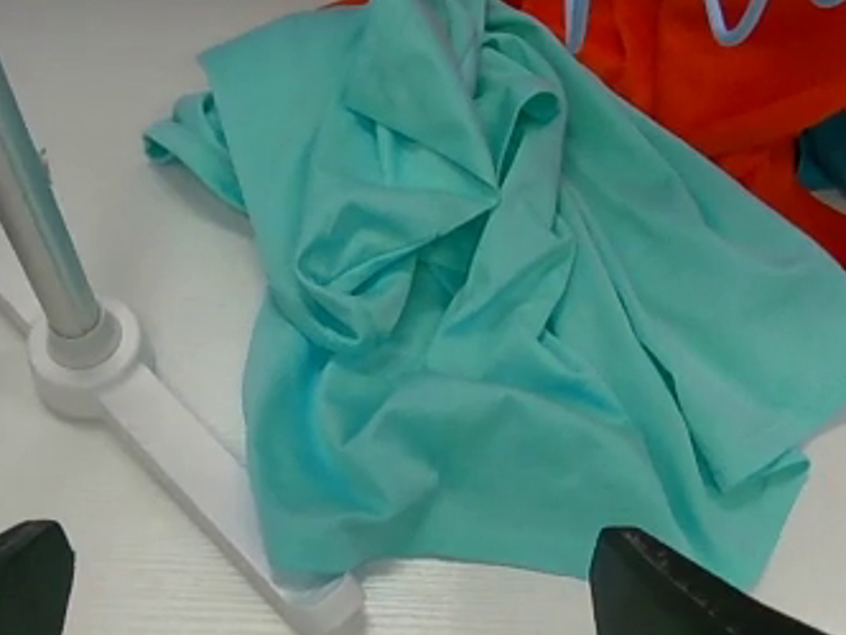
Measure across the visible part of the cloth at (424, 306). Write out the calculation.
Physical size ≈ 38.1 cm
Opposite edges: (176, 106), (755, 574)
Size in pixels = √((755 - 176)² + (574 - 106)²) = 744 px
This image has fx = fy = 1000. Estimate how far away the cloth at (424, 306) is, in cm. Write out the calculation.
Distance = focal length · physical size / size in pixels = 1000 · 38.1 / 744 = 51.2 cm
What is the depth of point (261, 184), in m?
0.50
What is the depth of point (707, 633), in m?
0.10
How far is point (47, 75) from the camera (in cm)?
60.0
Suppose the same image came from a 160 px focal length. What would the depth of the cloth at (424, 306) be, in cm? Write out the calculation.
Distance = focal length · physical size / size in pixels = 160 · 38.1 / 744 = 8.2 cm
